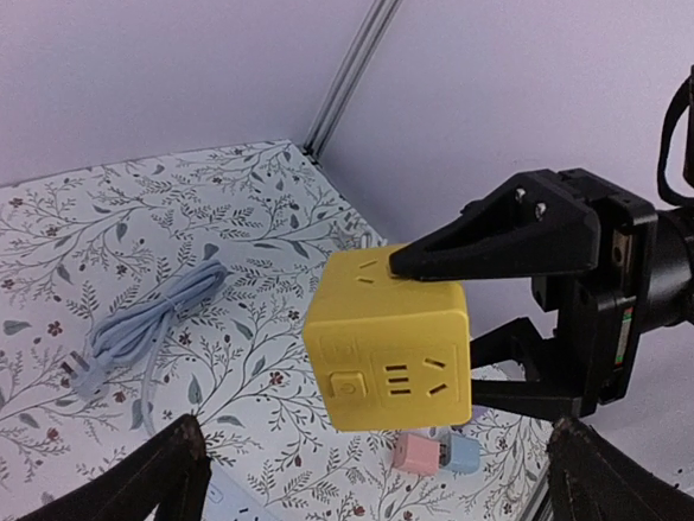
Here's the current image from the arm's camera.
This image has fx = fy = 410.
Question: If the white plug at (230, 507) and the yellow plug at (386, 337) were lined up directly in front of the lens without changing how far each is from it, which would be at least partly hidden, the yellow plug at (386, 337) or the white plug at (230, 507)?
Answer: the white plug

Question: In the camera's view, which way would the yellow plug at (386, 337) need to slide to line up with the white plug at (230, 507): right or left?
Answer: left

Question: Which horizontal direction in the image must a gripper holding the white plug at (230, 507) go to deliver it to the yellow plug at (386, 337), left or right?
Answer: right

Question: If this image were a map with north pointing up, which of the yellow plug at (386, 337) or the white plug at (230, 507) would lie further north?
Answer: the yellow plug

